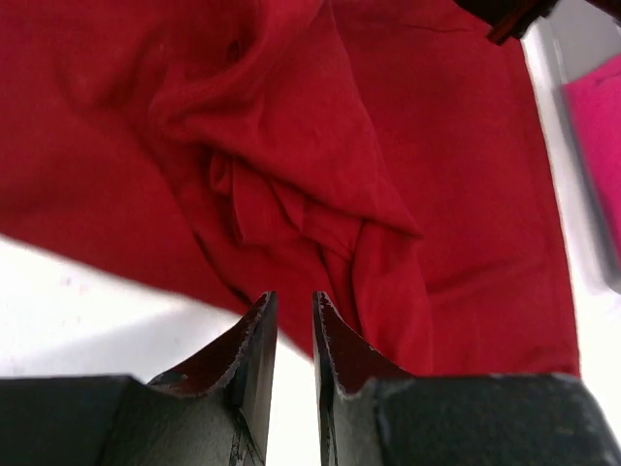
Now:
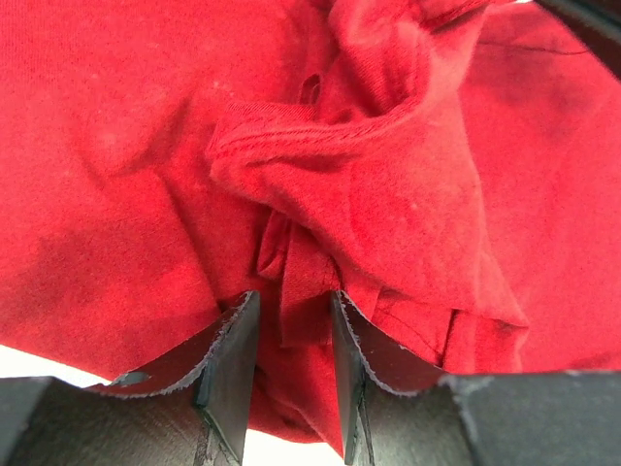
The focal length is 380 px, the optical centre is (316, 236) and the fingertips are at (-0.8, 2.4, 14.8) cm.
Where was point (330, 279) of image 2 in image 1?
[265, 196]
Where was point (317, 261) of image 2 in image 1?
[255, 182]
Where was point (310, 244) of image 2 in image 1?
[246, 168]
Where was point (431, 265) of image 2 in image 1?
[340, 182]
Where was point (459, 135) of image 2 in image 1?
[348, 82]
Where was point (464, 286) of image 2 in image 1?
[368, 200]
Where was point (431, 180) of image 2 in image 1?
[332, 117]
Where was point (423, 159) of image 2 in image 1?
[321, 100]
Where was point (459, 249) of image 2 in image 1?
[358, 169]
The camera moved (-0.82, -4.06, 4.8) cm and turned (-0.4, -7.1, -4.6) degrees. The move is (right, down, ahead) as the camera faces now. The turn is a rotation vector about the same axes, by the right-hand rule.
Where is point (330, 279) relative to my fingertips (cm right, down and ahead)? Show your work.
Same point in image 1: (265, 196)
Lens distortion: small
Corrected for the turn = (265, 196) rotated by (0.4, 7.1, 4.6) degrees = (316, 192)
Parallax in y = 192 - 279 = -87 px
Pixels from centre = 192 - 236 = -44 px
Depth = (focal length * move down - pixels from centre * move ahead) / parallax = (380 * (-4.06) - (-44) * 4.8) / (-87) = (-1542.8 - (-211.2)) / (-87) = -1331.6 / (-87) = 15.3 cm
Right of the camera = (x - centre x) * depth / focal length = (330 - 316) * 15.3 / 380 = 0.6 cm
Down from the camera = (y - centre y) * depth / focal length = (279 - 236) * 15.3 / 380 = 1.7 cm
From the fingertips = (right, down, depth) - fingertips = (0.6, 1.7, 15.3) - (-0.8, 2.4, 14.8) = (1.4, -0.7, 0.5) cm
Would closing now pinch that exact spot? maybe
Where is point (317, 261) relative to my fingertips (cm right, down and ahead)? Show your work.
Same point in image 1: (255, 182)
Lens distortion: small
Corrected for the turn = (255, 182) rotated by (0.4, 7.1, 4.6) degrees = (307, 177)
Parallax in y = 177 - 261 = -84 px
Pixels from centre = 177 - 236 = -59 px
Depth = (focal length * move down - pixels from centre * move ahead) / parallax = (380 * (-4.06) - (-59) * 4.8) / (-84) = (-1542.8 - (-283.2)) / (-84) = -1259.6 / (-84) = 15.0 cm
Right of the camera = (x - centre x) * depth / focal length = (317 - 316) * 15.0 / 380 = 0.0 cm
Down from the camera = (y - centre y) * depth / focal length = (261 - 236) * 15.0 / 380 = 1.0 cm
From the fingertips = (right, down, depth) - fingertips = (0.0, 1.0, 15.0) - (-0.8, 2.4, 14.8) = (0.8, -1.4, 0.2) cm
Would closing now pinch that exact spot? maybe
